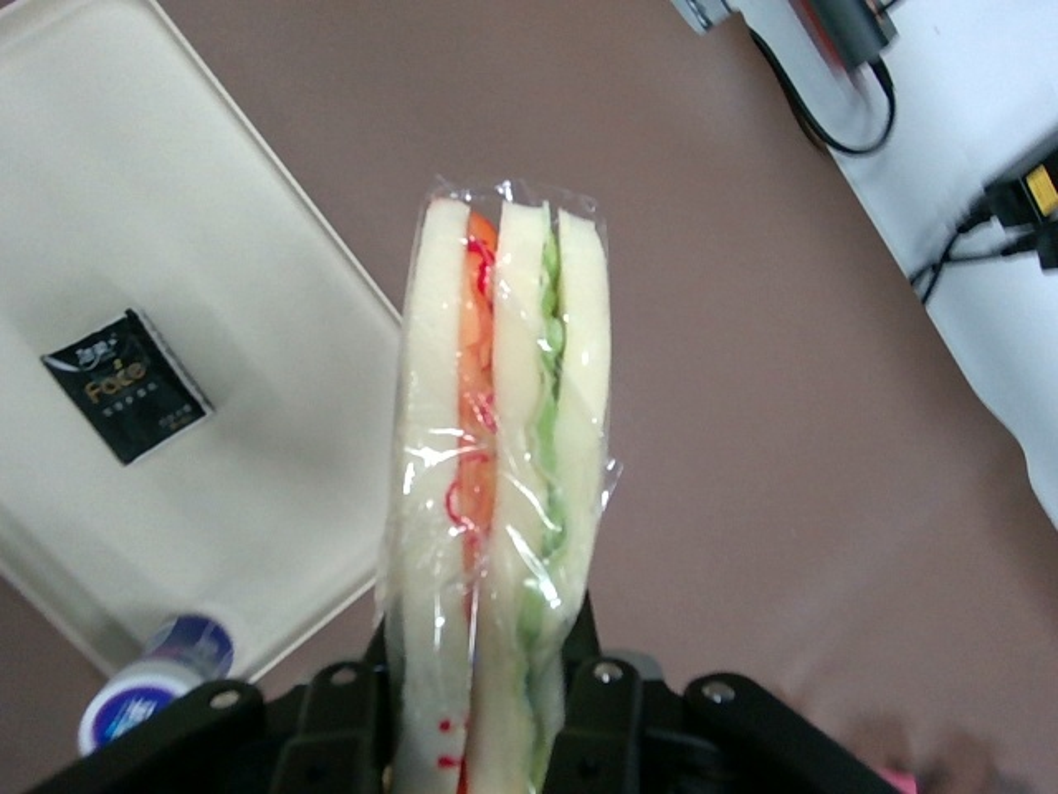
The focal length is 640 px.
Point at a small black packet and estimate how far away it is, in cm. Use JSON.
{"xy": [119, 373], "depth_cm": 34.7}
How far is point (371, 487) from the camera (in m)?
0.41
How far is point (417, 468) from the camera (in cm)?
13.1
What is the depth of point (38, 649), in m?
0.37
